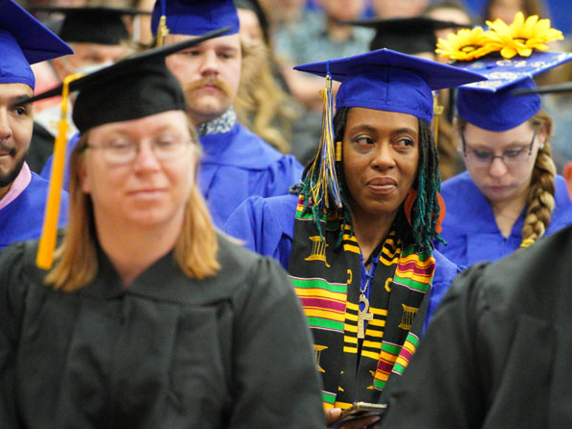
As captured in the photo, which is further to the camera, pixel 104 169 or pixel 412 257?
pixel 412 257

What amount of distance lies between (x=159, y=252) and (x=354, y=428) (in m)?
1.47

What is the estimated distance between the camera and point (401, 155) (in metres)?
6.75

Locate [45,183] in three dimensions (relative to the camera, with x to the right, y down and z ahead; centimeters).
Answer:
(-80, -10, 689)

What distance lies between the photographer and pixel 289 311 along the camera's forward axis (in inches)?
192

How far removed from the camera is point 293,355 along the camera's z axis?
479 centimetres

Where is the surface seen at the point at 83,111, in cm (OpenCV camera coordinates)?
(-48, -24, 489)

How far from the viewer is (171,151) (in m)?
4.83

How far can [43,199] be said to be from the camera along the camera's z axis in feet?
22.1

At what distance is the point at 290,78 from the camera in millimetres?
15320

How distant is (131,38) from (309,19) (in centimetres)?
555

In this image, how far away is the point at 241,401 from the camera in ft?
15.5

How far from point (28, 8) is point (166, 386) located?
345 inches

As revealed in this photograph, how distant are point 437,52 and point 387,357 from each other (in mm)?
2662

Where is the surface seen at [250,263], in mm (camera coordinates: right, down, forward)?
(-86, 117, 4971)

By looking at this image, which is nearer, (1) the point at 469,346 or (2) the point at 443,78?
(1) the point at 469,346

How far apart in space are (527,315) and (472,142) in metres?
3.87

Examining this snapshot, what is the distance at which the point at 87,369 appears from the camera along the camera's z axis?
15.6 ft

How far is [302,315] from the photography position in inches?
195

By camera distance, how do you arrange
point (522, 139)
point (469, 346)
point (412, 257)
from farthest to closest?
point (522, 139) → point (412, 257) → point (469, 346)

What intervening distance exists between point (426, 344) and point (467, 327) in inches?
4.8

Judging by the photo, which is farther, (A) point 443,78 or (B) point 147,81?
(A) point 443,78

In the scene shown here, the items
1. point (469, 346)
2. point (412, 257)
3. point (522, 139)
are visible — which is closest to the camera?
point (469, 346)
